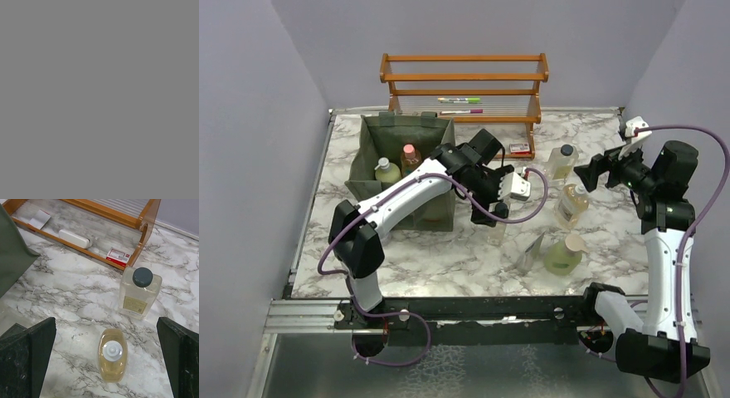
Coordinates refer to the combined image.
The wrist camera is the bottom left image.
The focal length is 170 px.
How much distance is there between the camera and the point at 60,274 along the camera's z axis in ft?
1.72

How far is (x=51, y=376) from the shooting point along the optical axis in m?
0.41

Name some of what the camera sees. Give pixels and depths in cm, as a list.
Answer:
- small red box (118, 256): 51.0 cm
- amber pump bottle (113, 355): 24.5 cm

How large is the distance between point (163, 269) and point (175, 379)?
0.45m

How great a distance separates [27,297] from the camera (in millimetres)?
499

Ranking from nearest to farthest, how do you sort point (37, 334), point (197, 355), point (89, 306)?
point (197, 355), point (37, 334), point (89, 306)

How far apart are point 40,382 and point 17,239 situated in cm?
43.9

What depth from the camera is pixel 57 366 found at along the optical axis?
0.42 metres

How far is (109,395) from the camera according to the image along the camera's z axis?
0.38 metres

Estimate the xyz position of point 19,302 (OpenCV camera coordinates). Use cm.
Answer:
(-22.2, 1.1, 49.5)

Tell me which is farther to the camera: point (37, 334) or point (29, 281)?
point (29, 281)

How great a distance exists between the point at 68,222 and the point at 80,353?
447 mm

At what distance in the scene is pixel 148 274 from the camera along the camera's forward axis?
0.30 m

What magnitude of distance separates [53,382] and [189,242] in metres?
0.58

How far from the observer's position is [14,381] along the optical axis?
0.09m

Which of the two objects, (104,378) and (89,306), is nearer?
(104,378)

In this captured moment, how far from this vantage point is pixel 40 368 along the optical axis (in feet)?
0.39

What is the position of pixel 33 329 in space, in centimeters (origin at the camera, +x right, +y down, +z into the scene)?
(-4.3, 2.0, 11.7)
